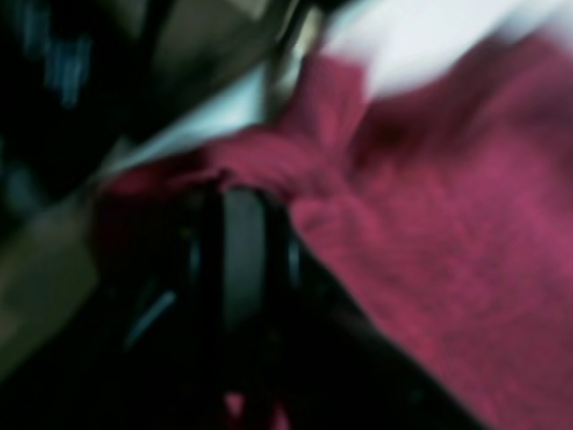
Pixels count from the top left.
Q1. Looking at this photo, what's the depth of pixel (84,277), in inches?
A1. About 6.7 in.

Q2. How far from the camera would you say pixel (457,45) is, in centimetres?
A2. About 25.4 cm.

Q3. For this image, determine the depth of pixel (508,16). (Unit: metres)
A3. About 0.269 m.

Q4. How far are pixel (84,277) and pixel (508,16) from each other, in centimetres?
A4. About 24.6 cm.

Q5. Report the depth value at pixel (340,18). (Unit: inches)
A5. About 9.8 in.

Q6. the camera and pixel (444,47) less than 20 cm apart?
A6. No.

